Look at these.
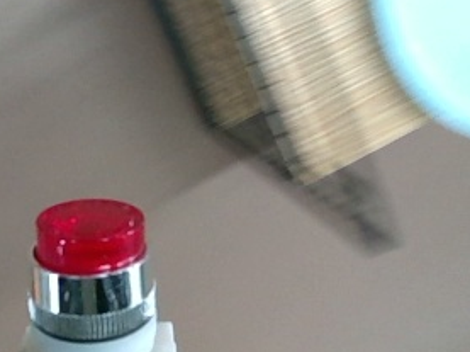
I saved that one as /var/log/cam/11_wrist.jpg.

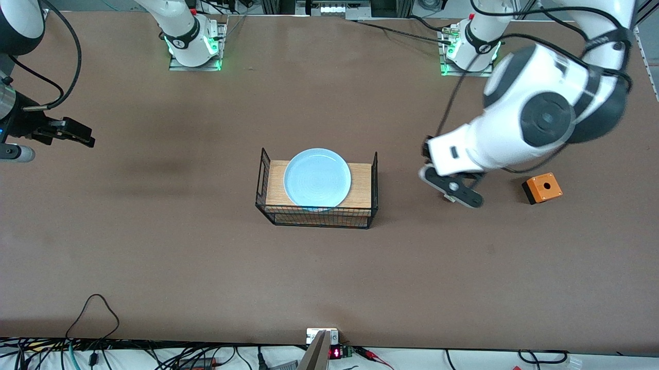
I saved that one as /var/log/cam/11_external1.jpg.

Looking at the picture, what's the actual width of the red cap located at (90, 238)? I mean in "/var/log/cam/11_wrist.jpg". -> Approx. 2cm.
